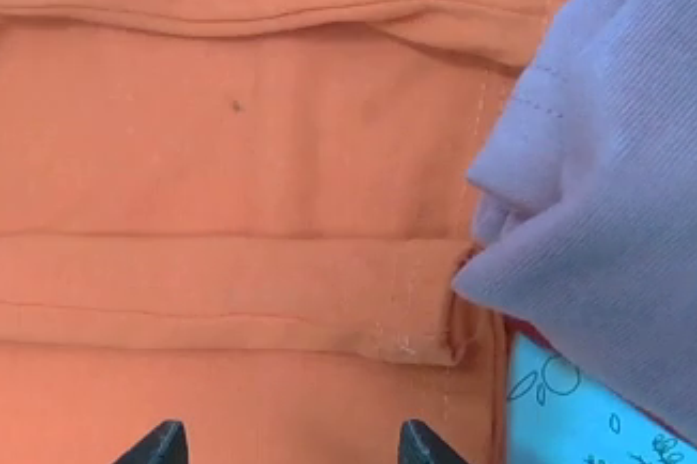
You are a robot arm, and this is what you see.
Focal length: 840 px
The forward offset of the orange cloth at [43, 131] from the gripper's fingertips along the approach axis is 13 centimeters.
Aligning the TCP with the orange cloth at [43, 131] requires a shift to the left.
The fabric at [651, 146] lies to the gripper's right.
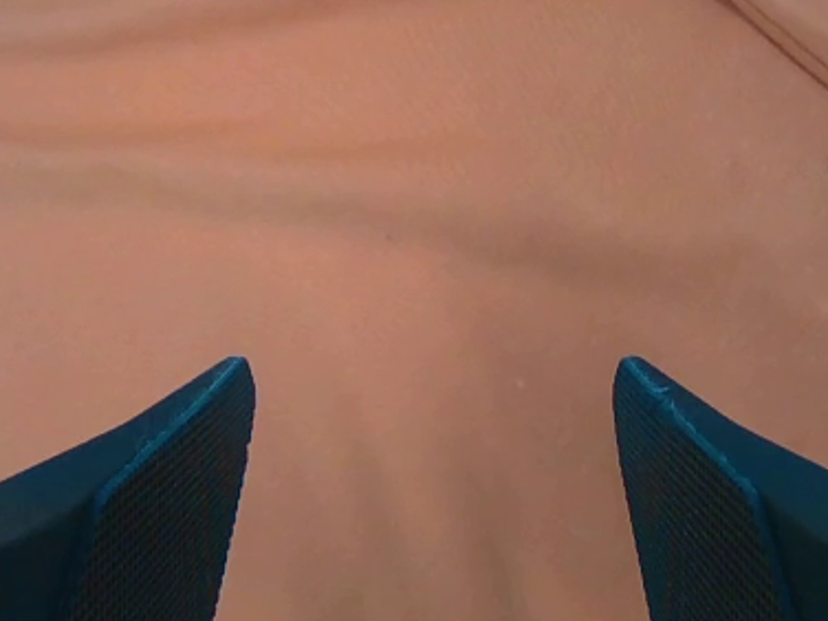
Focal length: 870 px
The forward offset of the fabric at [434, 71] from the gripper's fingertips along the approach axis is 13 centimeters.
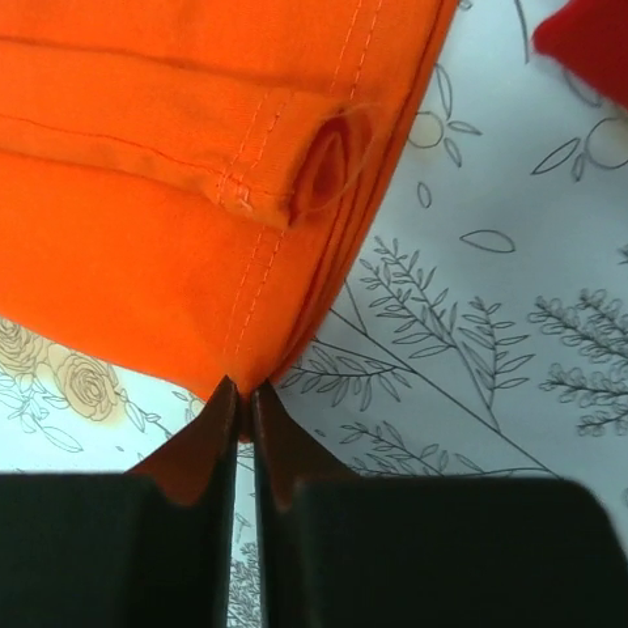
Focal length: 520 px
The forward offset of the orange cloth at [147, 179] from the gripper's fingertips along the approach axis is 5 centimeters.
